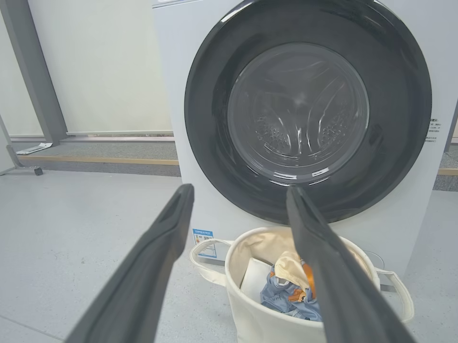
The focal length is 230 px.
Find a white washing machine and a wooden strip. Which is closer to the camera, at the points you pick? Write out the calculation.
White washing machine: pixel (313, 82), depth ≈ 48.5 cm
Wooden strip: pixel (61, 158), depth ≈ 164.4 cm
Comparison: 48.5 < 164.4
Answer: white washing machine
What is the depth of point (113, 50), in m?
1.555
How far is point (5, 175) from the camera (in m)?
1.699
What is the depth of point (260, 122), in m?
0.566
